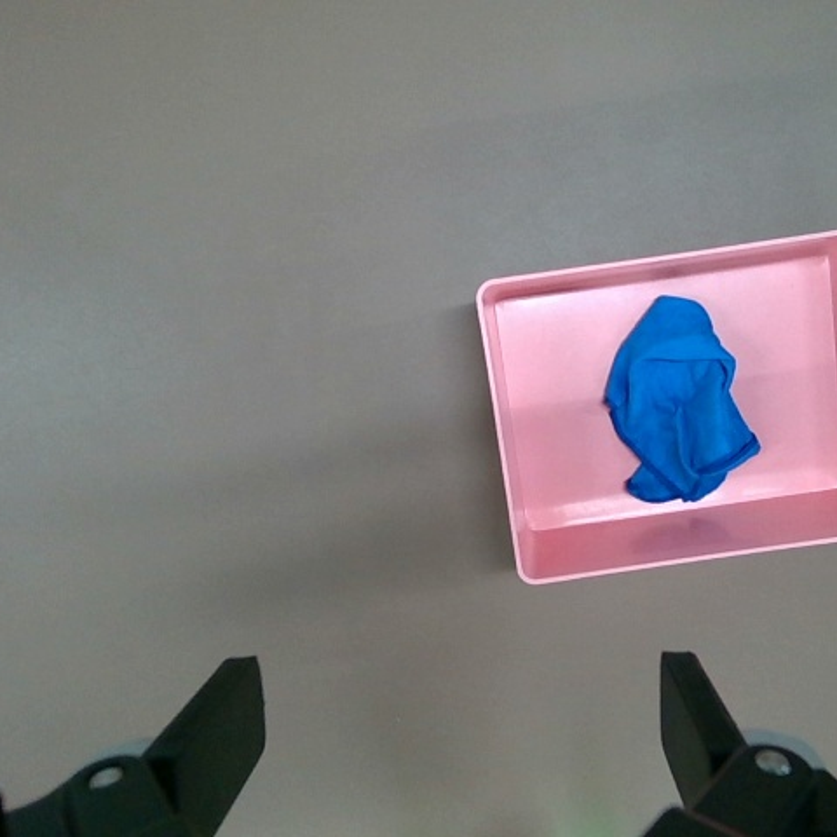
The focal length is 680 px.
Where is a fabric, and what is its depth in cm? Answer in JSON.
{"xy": [673, 414], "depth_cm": 59.6}
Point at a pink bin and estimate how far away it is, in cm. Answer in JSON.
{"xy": [809, 309], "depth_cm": 60.3}
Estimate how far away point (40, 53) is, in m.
0.57
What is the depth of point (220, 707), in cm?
12.8
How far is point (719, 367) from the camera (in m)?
0.57
